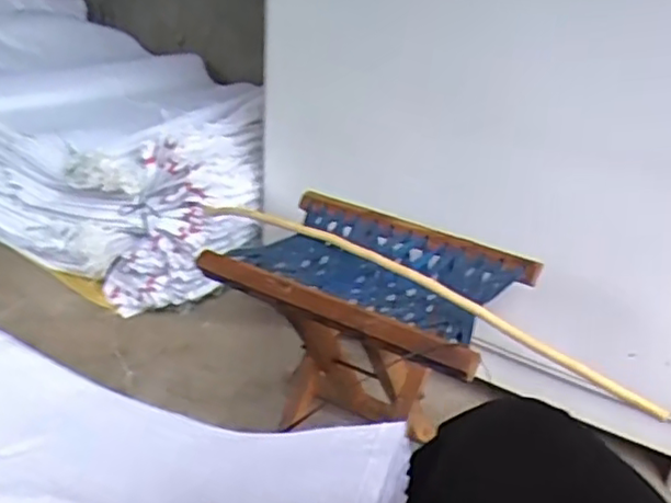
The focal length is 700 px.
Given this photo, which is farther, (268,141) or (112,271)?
(112,271)

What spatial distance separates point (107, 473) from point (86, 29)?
141.9 centimetres

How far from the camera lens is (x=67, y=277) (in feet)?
3.999

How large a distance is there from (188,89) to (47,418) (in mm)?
982

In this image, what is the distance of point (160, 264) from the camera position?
1.077 metres

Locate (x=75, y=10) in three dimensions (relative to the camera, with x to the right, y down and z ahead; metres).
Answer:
(-0.655, -0.608, 1.797)

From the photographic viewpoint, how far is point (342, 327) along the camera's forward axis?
2.200 feet

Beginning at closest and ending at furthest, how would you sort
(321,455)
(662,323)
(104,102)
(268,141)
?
(321,455) → (662,323) → (268,141) → (104,102)

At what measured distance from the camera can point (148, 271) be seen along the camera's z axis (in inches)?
43.10

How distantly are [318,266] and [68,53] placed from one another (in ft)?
3.518

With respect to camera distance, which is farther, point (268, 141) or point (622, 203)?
point (268, 141)

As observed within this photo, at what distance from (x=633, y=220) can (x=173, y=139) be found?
25.07 inches

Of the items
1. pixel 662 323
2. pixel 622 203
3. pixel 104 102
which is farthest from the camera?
pixel 104 102

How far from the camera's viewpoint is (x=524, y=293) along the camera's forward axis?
79.4cm

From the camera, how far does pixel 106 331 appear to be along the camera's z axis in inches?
43.74

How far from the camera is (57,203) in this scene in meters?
1.181

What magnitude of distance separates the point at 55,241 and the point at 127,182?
0.241m

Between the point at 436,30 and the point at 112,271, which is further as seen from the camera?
the point at 112,271

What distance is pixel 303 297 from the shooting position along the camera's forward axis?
686 millimetres

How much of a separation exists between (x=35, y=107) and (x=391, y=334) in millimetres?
975

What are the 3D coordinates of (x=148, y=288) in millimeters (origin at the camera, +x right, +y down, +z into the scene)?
(-290, 58, 1106)

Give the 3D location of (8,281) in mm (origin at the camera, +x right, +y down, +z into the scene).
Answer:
(-559, 51, 1231)

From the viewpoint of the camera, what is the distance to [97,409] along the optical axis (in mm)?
514
